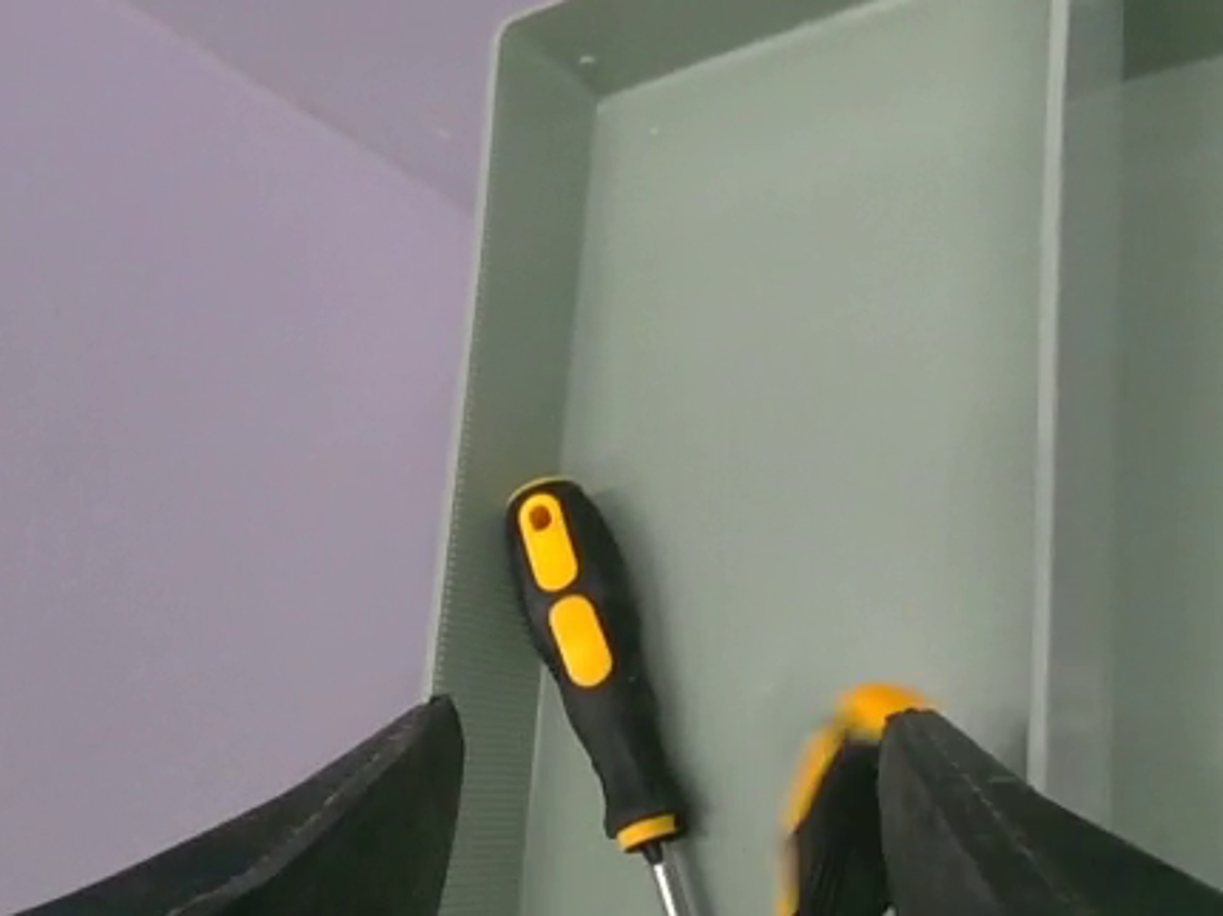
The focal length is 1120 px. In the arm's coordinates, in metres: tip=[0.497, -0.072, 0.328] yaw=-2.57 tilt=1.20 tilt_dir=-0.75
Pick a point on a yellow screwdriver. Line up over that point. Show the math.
Yellow screwdriver: pixel (593, 667)
Going straight down, the gripper lands at: (978, 788)
Offset right in the picture ≈ -0.093 m
Offset up in the picture ≈ 0.033 m
Picture right, in the arm's axes = (cos(yaw), sin(yaw)) = (cos(-2.57), sin(-2.57)) = (-0.841, -0.541)
Picture up, in the arm's axes = (-sin(yaw), cos(yaw)) = (0.541, -0.841)
Move = offset right × picture right + offset up × picture up = -0.093 × (-0.841, -0.541) + 0.033 × (0.541, -0.841) = (0.096, 0.023) m
Goal = tip + move = (0.497, -0.072) + (0.096, 0.023) = (0.593, -0.049) m
Length of the move = √(0.096² + 0.023²) = 0.099 m
Already lined up (within 0.02 m)? 0.099 ≥ 0.02, so no
